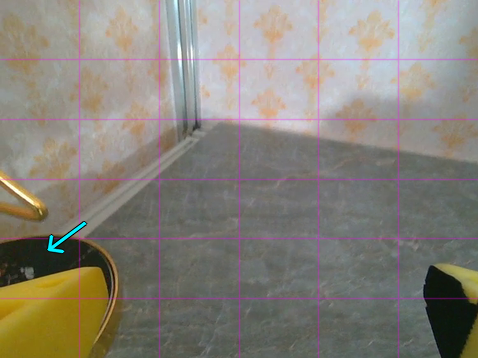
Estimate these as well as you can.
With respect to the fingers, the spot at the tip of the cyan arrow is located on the left.
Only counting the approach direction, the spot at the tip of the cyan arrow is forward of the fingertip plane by 5.2 inches.
